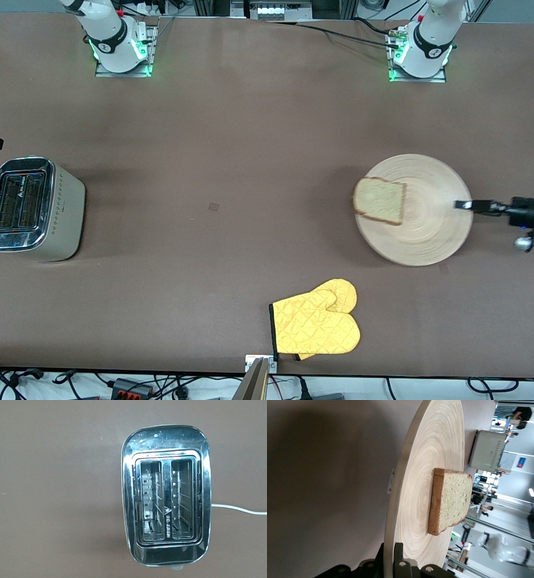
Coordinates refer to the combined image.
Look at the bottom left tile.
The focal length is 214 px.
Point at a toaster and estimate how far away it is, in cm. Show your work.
Position in the image: (166, 501)
Edge pixels: (164, 425), (168, 565)
Size in the image = √((168 − 164)² + (565 − 425)²) = 140 px
True size ≈ 24.7 cm
Distance = focal length × true size / size in the image = 214 × 24.7 / 140 = 37.8 cm
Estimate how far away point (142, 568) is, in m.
0.593
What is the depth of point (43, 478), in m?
0.552
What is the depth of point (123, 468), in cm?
37.1
